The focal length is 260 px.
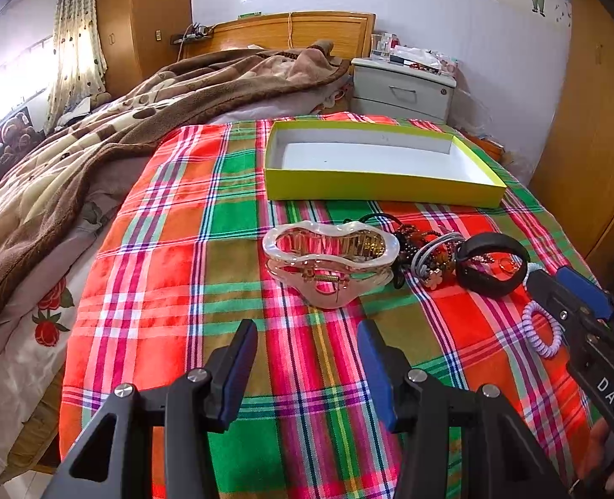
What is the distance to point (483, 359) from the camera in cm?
13.6

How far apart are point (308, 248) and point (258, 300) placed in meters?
0.050

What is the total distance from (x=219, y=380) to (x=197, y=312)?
10.2 centimetres

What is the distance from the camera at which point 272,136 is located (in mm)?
302

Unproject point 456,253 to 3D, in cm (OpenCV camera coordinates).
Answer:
(11.4, 0.2, 17.5)

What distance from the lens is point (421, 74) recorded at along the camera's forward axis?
721 mm

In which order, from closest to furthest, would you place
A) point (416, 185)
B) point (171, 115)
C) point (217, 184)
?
1. point (416, 185)
2. point (217, 184)
3. point (171, 115)

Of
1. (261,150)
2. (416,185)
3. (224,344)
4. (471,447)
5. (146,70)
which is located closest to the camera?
(471,447)

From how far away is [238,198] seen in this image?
0.837ft

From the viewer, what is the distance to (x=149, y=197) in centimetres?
26.1

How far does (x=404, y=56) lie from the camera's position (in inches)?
32.87

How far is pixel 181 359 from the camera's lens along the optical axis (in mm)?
140

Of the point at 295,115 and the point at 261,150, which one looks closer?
the point at 261,150

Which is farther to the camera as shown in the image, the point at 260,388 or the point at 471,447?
the point at 260,388

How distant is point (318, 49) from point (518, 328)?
1.081 metres

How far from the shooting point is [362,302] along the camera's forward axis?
0.173 m

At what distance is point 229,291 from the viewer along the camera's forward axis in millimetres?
177

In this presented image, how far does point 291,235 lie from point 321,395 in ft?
0.348

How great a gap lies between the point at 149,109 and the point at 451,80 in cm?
106.2

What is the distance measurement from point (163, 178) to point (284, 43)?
1424 mm

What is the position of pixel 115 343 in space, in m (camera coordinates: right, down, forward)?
(-0.137, 0.066, 0.139)

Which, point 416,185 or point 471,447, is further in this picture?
point 416,185

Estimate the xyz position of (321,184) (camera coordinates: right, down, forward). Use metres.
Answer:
(0.014, -0.061, 0.238)
